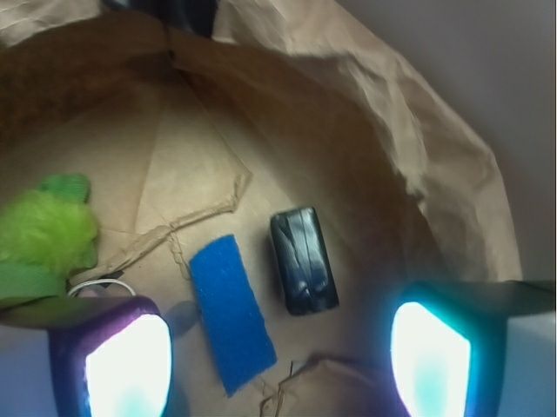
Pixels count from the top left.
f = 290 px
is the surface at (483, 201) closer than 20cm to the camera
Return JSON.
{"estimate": true}
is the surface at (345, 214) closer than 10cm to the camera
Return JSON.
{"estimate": false}
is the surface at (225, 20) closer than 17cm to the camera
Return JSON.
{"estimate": true}
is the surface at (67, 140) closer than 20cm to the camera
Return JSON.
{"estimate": true}
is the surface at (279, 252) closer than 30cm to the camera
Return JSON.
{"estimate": true}
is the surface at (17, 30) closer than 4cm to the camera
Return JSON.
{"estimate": false}
